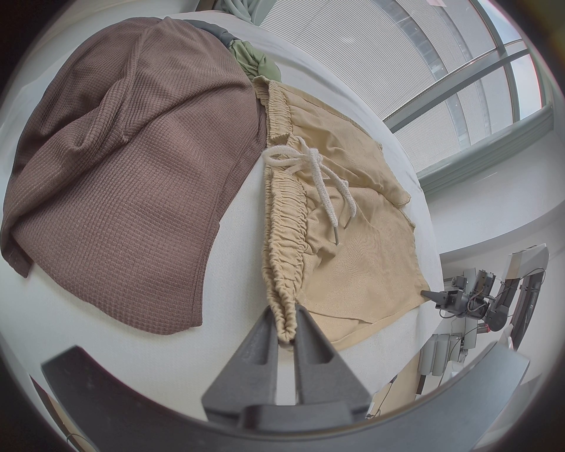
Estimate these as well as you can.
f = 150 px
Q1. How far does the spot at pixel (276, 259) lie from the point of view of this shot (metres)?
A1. Around 0.09 metres.

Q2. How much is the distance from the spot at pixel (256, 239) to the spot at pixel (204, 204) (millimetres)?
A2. approx 52 millimetres

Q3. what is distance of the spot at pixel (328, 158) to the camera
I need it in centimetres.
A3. Depth: 18 centimetres.

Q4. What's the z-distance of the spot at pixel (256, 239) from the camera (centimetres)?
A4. The camera is 13 centimetres from the spot at pixel (256, 239).

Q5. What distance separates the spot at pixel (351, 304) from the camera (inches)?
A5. It's about 6 inches away.

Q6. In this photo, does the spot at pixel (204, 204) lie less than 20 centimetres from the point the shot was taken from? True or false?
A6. True

